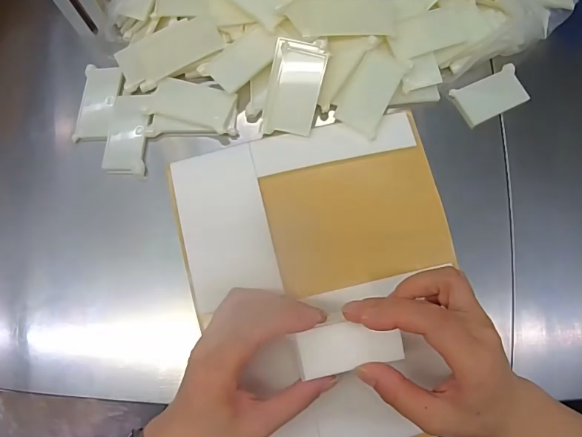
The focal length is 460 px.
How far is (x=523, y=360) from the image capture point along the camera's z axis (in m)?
0.345

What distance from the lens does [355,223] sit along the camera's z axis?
0.369 meters

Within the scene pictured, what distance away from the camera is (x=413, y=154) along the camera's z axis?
382mm

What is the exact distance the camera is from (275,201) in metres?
0.374

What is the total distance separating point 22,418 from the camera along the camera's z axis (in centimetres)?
56.5

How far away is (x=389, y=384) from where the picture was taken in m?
0.274

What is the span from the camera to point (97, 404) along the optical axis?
2.357 ft

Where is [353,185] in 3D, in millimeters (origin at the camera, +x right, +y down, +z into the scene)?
(51, -28, 375)

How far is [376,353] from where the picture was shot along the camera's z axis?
291mm

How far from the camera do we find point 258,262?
36.0 cm

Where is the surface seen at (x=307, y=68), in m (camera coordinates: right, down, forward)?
(0.014, -0.127, 0.371)

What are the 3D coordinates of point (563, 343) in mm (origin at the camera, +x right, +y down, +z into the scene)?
(246, 101, 348)
